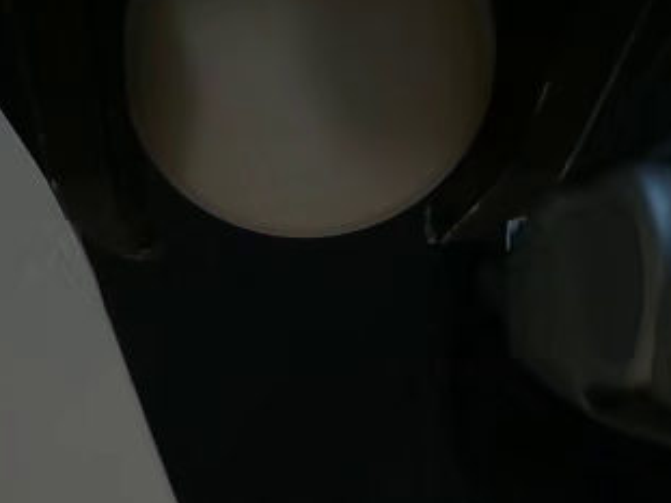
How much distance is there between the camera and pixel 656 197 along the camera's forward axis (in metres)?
0.259

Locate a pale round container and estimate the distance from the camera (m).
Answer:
(305, 44), 0.077 m

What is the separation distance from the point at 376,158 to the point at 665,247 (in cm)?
19.0

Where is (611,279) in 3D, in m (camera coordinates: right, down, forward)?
(0.087, 0.010, 0.286)

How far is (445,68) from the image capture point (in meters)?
0.079

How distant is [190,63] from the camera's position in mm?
78

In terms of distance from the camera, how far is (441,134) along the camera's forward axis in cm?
8.3

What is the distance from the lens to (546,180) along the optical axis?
0.293 ft

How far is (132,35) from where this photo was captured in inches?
3.01

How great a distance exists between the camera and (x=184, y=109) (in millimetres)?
80

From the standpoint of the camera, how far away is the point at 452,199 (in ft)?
0.326

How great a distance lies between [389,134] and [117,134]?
0.026 meters

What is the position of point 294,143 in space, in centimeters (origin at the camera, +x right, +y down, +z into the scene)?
(-0.4, -1.0, 8.3)

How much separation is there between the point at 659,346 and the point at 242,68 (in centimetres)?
21.4
